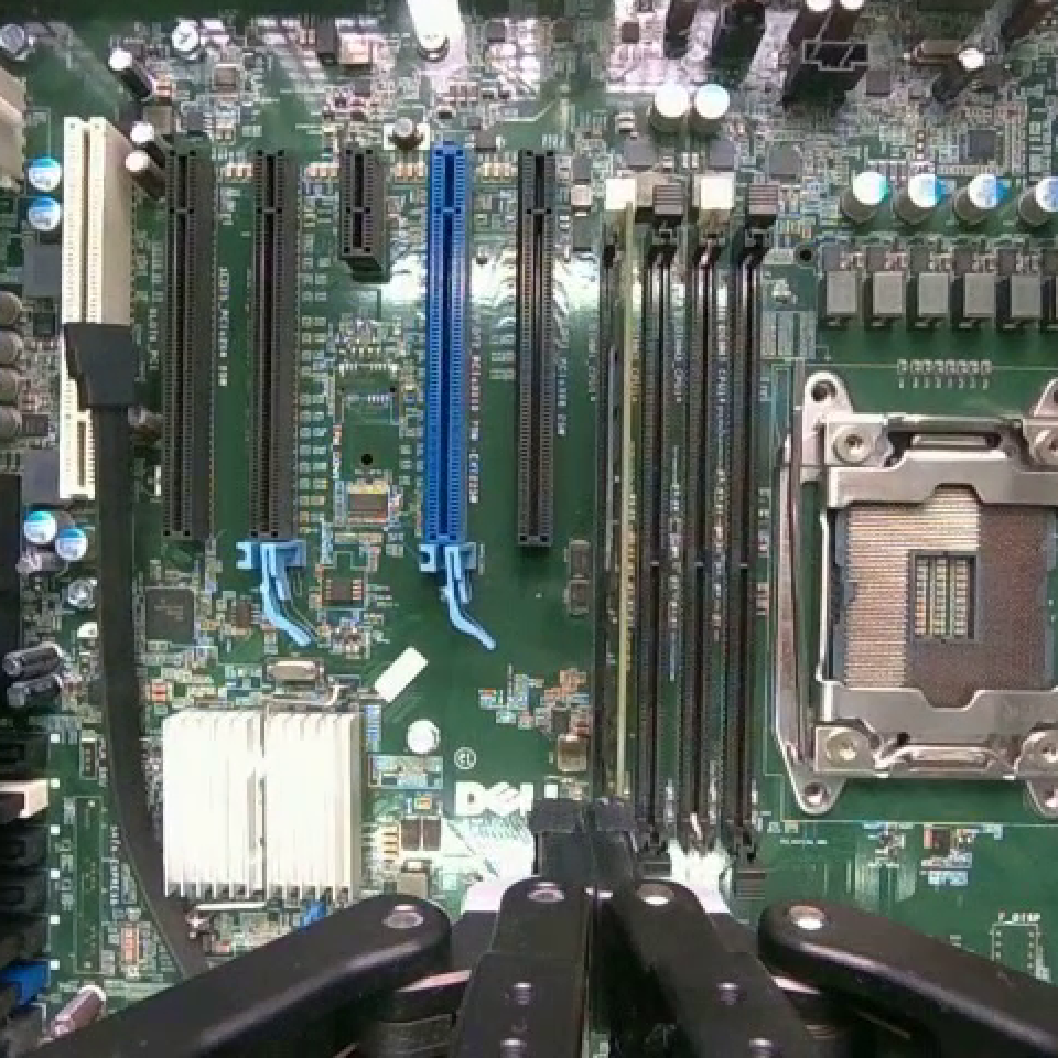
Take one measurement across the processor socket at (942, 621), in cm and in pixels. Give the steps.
True size ≈ 8.3 cm
Edges: (940, 777), (946, 417)
Size in pixels = √((946 − 940)² + (777 − 417)²) = 360 px
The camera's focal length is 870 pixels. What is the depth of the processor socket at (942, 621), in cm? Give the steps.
Distance from the camera = focal length × true size ÷ size in pixels = 870 × 8.3 ÷ 360 = 20.1 cm
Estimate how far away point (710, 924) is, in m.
0.101
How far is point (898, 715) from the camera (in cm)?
19.9
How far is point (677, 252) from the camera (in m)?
0.200
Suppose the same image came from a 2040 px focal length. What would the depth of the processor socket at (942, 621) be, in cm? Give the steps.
Distance from the camera = focal length × true size ÷ size in pixels = 2040 × 8.3 ÷ 360 = 47.0 cm
